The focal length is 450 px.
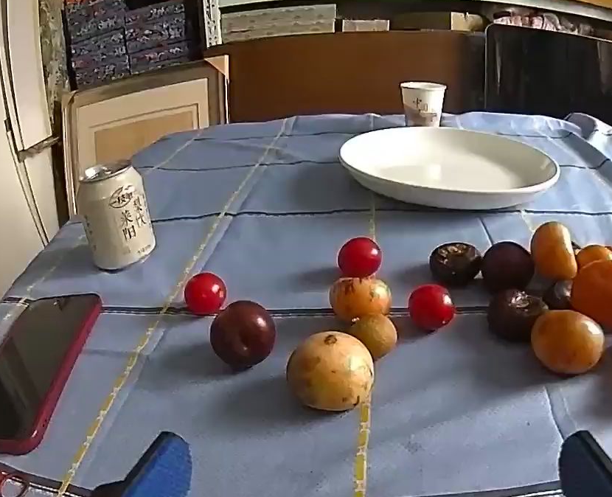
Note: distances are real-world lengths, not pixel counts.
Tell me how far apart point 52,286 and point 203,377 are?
0.22 meters

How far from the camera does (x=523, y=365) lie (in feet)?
0.79

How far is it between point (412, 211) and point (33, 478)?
395mm

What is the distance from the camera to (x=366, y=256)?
0.34 m

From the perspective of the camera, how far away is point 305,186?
1.742 feet

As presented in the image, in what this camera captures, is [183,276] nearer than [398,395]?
No

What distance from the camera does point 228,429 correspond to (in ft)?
0.74

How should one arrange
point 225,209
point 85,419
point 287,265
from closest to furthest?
point 85,419 → point 287,265 → point 225,209

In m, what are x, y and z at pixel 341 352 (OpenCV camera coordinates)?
(0.017, 0.052, 0.224)

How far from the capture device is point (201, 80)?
143.8 cm

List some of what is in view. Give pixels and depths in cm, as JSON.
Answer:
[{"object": "red phone", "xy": [30, 371], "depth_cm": 27.2}, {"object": "empty white plate", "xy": [450, 168], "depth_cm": 54.7}, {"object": "drink can", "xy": [118, 227], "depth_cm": 38.2}, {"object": "paper cup", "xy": [421, 103], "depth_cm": 67.3}, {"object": "plum", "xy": [243, 334], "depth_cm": 25.9}, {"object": "tan round fruit", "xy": [329, 371], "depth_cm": 21.9}]

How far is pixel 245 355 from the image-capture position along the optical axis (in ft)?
0.85

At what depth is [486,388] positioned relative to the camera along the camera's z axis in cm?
22.6

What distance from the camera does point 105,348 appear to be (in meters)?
0.30

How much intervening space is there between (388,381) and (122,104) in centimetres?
152.9

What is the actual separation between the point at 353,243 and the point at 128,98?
1.41 meters

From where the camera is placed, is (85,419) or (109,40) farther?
(109,40)

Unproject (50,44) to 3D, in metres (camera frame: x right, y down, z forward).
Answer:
(-0.997, -0.803, 1.415)
